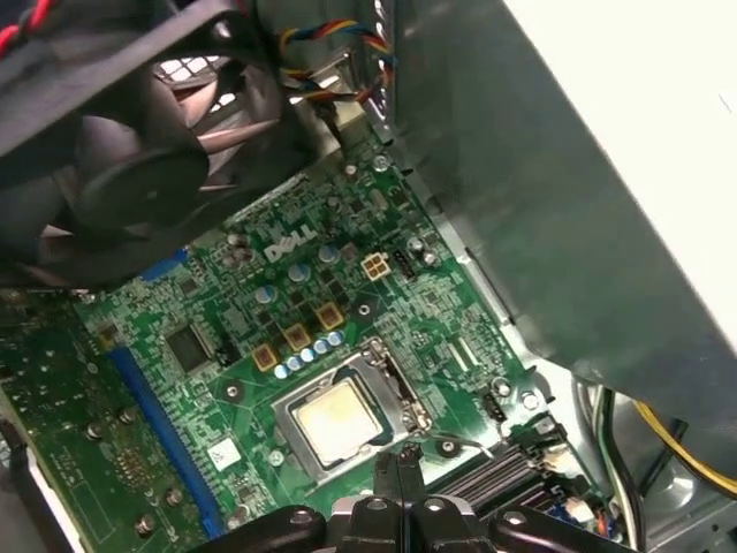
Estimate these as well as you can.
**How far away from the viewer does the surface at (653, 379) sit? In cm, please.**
10.9 centimetres or so.

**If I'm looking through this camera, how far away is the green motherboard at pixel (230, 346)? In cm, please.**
Approximately 22.1 centimetres.

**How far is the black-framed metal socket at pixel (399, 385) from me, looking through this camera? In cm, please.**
Its depth is about 21.3 centimetres.

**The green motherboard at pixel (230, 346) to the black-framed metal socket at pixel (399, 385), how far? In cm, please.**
8.3 centimetres

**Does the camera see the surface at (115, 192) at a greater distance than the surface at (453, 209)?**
No

